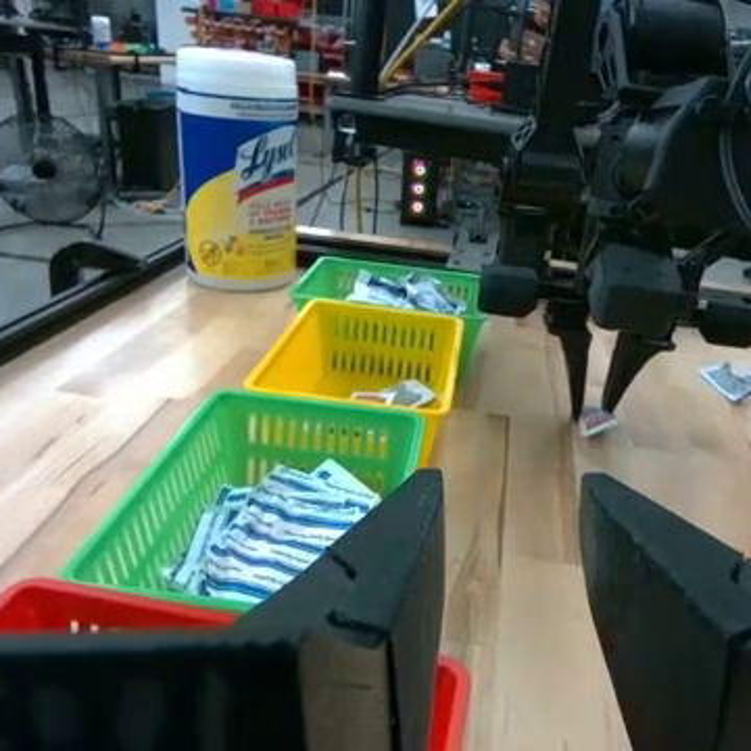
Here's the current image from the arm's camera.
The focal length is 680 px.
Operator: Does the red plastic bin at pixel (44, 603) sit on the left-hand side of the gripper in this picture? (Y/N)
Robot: Y
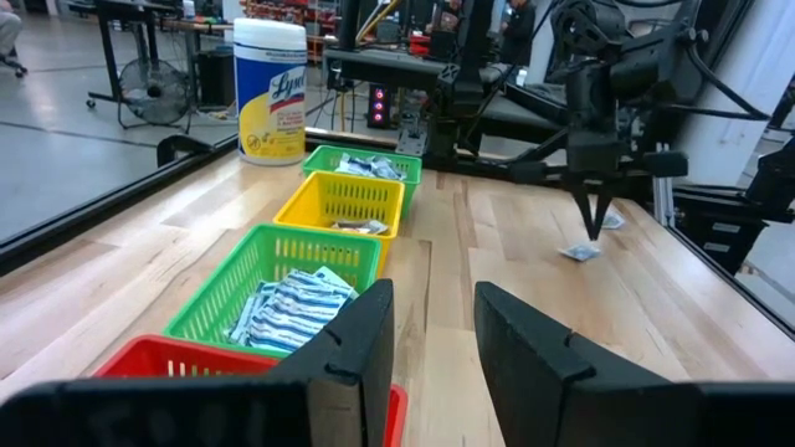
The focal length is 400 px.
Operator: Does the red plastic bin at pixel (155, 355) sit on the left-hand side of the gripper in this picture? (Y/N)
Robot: Y
